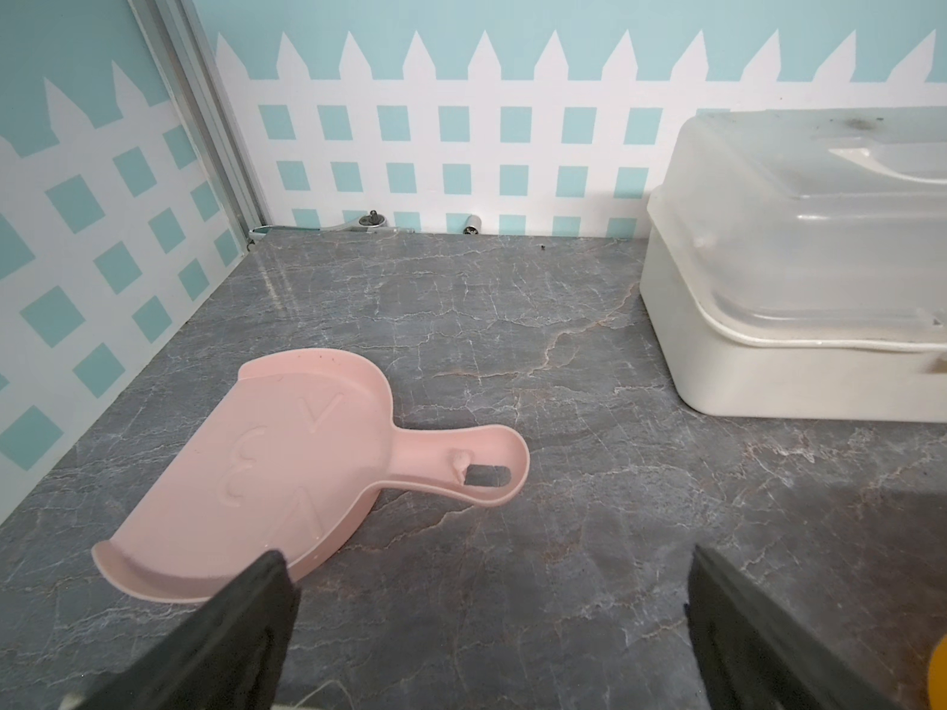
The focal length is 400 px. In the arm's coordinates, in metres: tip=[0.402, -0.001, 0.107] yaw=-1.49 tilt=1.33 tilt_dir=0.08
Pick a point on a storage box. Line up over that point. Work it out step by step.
Storage box: pixel (844, 288)
Where the gripper would land: (486, 685)
Offset right in the image ≈ 0.169 m
Offset up in the image ≈ 0.118 m
Image right, in the arm's axes = (cos(yaw), sin(yaw)) = (cos(-1.49), sin(-1.49)) = (0.081, -0.997)
Image up, in the arm's axes = (-sin(yaw), cos(yaw)) = (0.997, 0.081)
Move = offset right × image right + offset up × image up = 0.169 × (0.081, -0.997) + 0.118 × (0.997, 0.081) = (0.131, -0.159) m
Target = tip + move = (0.402, -0.001) + (0.131, -0.159) = (0.533, -0.160) m
Distance to move = √(0.131² + (-0.159)²) = 0.206 m
Already lined up (within 0.02 m)? 0.206 ≥ 0.02, so no
